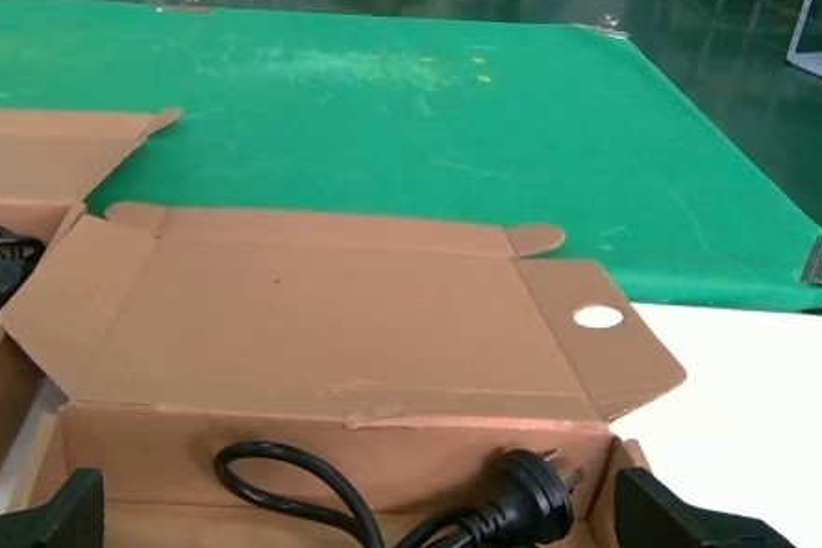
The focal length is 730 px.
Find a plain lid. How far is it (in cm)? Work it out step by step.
Pixel: (356, 319)
Endpoints: (12, 300), (652, 335)
Size in pixels = sqrt((652 - 12)**2 + (335 - 300)**2) = 641 px
Physical size ~ 31.9 cm
Distance = focal length * physical size / size in pixels = 730 * 31.9 / 641 = 36.3 cm
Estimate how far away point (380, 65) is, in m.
0.781
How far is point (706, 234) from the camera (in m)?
0.509
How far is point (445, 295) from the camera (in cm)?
41.1
